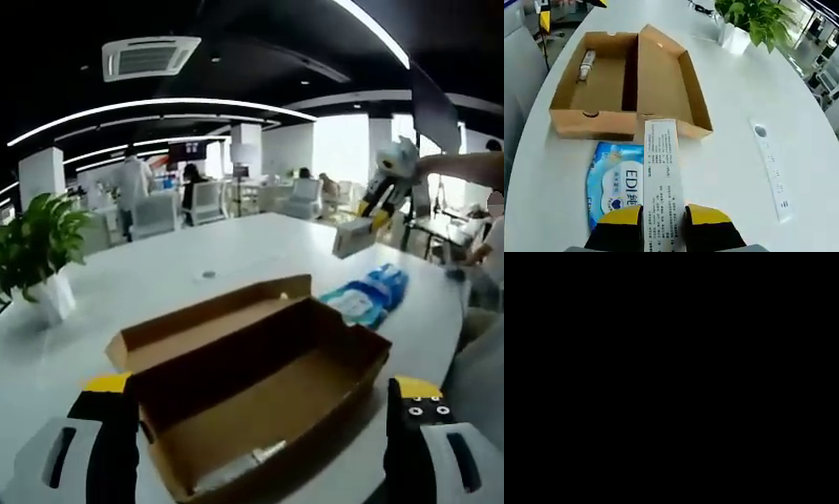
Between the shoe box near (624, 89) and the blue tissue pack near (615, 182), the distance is 24.7 centimeters.
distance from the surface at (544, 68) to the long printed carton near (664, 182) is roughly 50.3 centimeters
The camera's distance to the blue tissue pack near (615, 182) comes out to 26.1 centimeters.
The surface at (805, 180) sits 39.5 centimeters from the camera.
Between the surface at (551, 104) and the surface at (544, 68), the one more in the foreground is the surface at (551, 104).
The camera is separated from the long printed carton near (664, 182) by 12.0 centimeters.
